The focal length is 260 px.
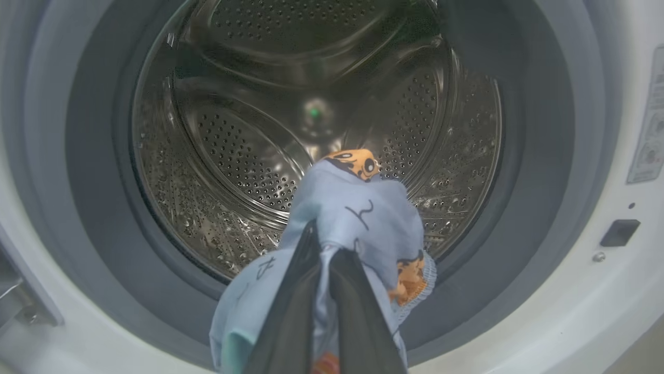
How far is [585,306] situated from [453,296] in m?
0.085

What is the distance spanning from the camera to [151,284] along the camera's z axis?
0.177m

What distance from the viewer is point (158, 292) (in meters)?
0.180

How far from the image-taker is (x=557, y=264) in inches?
5.64

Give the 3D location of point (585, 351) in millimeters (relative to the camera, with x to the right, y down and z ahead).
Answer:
(190, 128, 178)

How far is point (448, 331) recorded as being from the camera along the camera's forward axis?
0.193 metres

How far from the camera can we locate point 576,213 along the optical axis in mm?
132

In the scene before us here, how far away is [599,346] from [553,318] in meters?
0.053

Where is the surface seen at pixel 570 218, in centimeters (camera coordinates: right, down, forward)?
(13.0, 2.1, 13.4)

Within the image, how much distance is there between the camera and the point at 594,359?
0.178 meters

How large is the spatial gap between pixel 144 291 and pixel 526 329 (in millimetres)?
265

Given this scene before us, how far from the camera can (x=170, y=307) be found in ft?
0.596

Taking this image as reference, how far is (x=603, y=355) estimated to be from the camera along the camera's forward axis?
0.578 ft

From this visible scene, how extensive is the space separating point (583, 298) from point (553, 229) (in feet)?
0.220

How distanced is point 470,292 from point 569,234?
84mm

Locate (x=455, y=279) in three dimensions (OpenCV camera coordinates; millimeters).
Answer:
(102, 82, 209)

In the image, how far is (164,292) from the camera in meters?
0.185
